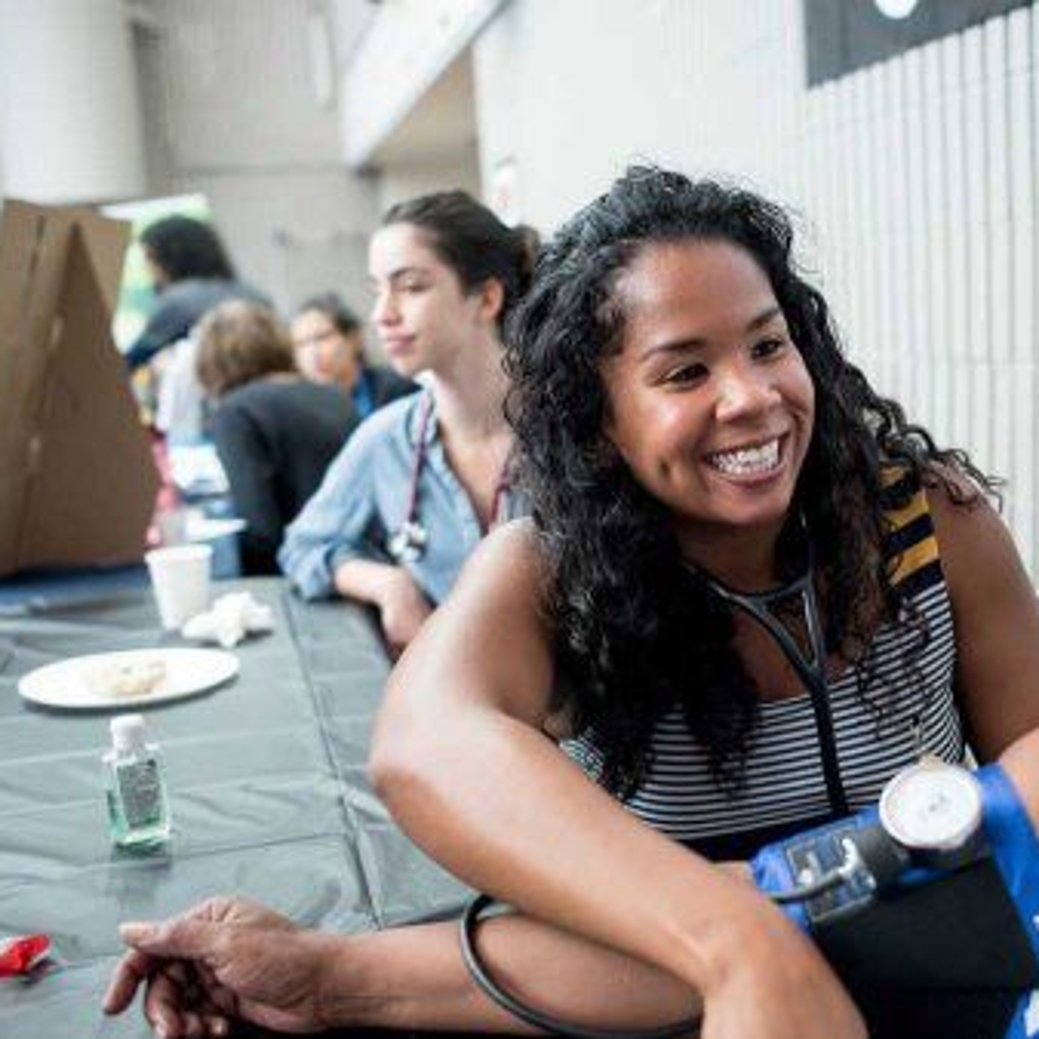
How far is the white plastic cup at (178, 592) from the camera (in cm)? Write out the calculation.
Edges: (179, 544), (178, 630)
Physical span ≈ 15.4 cm
Apparent span = √((179 - 178)² + (630 - 544)²) = 86 px
Focal length ≈ 1310 px
Depth = focal length × physical span / apparent span = 1310 × 15.4 / 86 = 234.6 cm
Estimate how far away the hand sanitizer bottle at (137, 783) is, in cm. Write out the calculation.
Edges: (124, 714), (143, 853)
Physical span ≈ 15.2 cm
Apparent span = √((143 - 124)² + (853 - 714)²) = 140 px
Depth = focal length × physical span / apparent span = 1310 × 15.2 / 140 = 142.2 cm
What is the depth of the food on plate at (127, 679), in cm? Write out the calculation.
Edges: (86, 678), (167, 672)
Physical span ≈ 12.3 cm
Apparent span = √((167 - 86)² + (678 - 672)²) = 81 px
Depth = focal length × physical span / apparent span = 1310 × 12.3 / 81 = 198.9 cm
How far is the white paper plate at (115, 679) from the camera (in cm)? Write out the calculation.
Edges: (17, 691), (240, 668)
Physical span ≈ 34.5 cm
Apparent span = √((240 - 17)² + (691 - 668)²) = 224 px
Depth = focal length × physical span / apparent span = 1310 × 34.5 / 224 = 201.8 cm
